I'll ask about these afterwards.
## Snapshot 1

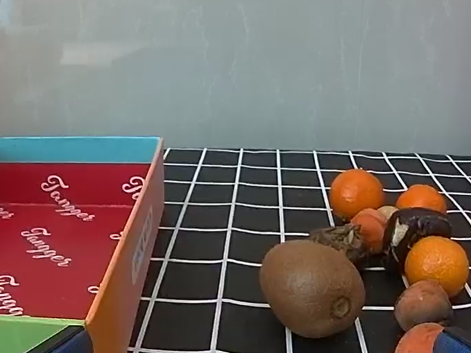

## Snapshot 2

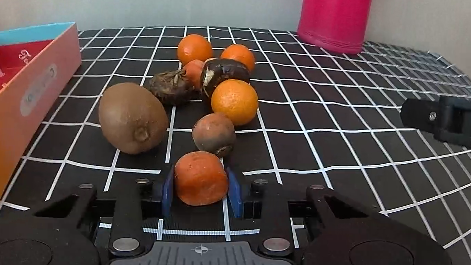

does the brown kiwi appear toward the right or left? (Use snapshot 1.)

right

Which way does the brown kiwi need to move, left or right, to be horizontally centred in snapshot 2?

right

